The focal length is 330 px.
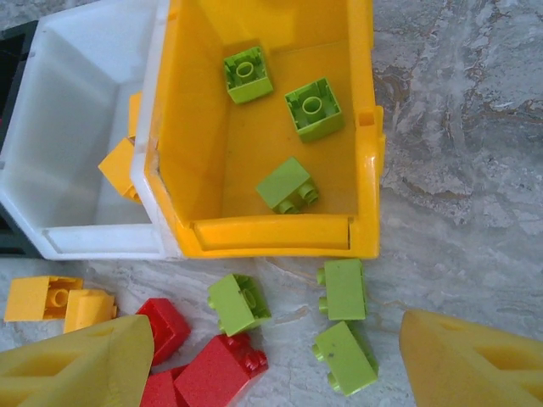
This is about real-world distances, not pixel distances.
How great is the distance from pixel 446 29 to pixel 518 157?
106mm

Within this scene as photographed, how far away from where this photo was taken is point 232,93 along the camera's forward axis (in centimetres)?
24.5

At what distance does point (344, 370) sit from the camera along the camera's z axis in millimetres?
166

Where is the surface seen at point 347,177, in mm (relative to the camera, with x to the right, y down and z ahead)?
(50, -18, 222)

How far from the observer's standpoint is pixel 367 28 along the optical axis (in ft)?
0.538

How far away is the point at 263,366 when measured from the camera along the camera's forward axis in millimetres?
201

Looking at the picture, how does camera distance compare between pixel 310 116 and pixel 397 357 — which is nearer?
pixel 397 357

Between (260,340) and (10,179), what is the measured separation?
197mm

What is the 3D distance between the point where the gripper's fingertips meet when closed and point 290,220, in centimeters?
9.4

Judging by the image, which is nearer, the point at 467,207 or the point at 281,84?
the point at 467,207

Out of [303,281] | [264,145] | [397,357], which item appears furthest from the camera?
[264,145]

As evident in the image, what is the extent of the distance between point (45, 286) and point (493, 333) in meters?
0.275

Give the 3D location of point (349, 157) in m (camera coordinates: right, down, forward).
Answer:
(0.053, -0.032, 0.225)

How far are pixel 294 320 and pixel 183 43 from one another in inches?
7.43

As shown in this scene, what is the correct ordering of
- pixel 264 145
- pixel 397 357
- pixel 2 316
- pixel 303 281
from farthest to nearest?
1. pixel 2 316
2. pixel 264 145
3. pixel 303 281
4. pixel 397 357

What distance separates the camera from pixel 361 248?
17.6 centimetres

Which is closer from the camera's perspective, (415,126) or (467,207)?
(467,207)

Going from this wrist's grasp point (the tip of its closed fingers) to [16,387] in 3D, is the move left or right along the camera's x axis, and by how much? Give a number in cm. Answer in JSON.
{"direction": "left", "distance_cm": 4.6}

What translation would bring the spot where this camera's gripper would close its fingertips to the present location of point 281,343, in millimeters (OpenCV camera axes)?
(4, 54, 116)

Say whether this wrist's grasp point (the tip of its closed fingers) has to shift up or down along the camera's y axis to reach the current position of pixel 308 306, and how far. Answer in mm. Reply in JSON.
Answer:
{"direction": "down", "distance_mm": 30}

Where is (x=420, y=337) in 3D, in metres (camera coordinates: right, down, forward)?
(0.037, 0.033, 0.082)

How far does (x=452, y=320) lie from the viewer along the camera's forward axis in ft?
0.270

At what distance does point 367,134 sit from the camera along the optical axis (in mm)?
148

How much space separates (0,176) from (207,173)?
5.30 inches

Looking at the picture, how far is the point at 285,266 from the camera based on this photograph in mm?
222

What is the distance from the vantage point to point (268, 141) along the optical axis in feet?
0.814

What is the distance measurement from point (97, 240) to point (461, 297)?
9.18 inches
